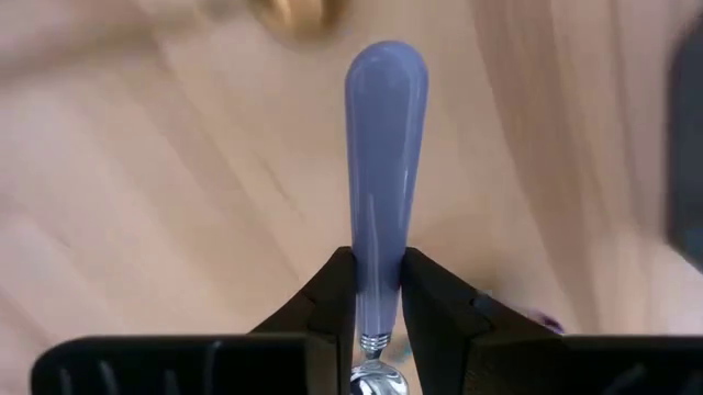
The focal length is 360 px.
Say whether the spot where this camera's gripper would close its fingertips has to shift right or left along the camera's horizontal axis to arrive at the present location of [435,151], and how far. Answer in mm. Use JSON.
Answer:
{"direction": "right", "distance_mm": 25}

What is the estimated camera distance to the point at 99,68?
130 mm

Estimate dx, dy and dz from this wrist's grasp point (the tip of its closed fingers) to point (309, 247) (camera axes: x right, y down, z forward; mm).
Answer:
(-29, 4, 56)

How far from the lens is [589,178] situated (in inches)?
6.11

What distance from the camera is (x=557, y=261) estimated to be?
0.17 m

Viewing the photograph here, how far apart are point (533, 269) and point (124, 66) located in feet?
0.65

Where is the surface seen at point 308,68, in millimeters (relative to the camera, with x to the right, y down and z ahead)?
(-15, -48, 133)

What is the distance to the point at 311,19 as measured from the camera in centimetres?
12.6

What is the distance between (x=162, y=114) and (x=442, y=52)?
0.359 feet

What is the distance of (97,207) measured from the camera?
15.4 cm

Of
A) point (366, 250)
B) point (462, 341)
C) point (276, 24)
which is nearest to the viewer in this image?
point (462, 341)

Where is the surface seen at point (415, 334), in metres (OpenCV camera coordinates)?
(0.017, 0.035, 0.092)

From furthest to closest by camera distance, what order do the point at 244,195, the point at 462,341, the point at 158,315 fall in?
the point at 158,315 → the point at 244,195 → the point at 462,341

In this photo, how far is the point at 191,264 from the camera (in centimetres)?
16.7

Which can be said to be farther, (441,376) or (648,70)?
(648,70)

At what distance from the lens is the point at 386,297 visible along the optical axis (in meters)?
0.10

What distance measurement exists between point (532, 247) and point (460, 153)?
0.06 m

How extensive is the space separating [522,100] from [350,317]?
111 millimetres

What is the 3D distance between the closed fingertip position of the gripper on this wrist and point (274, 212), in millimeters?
66

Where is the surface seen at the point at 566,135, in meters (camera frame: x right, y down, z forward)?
(0.090, -0.026, 0.147)

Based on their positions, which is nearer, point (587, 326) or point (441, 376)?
point (441, 376)

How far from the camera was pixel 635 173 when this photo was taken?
0.15 m

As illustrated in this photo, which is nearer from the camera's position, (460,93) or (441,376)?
(441,376)

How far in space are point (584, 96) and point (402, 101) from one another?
0.360 feet

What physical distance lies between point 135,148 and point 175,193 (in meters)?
0.02

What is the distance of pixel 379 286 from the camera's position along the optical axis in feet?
0.33

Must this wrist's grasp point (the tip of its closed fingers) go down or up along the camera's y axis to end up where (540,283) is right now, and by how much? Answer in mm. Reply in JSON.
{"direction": "down", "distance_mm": 24}
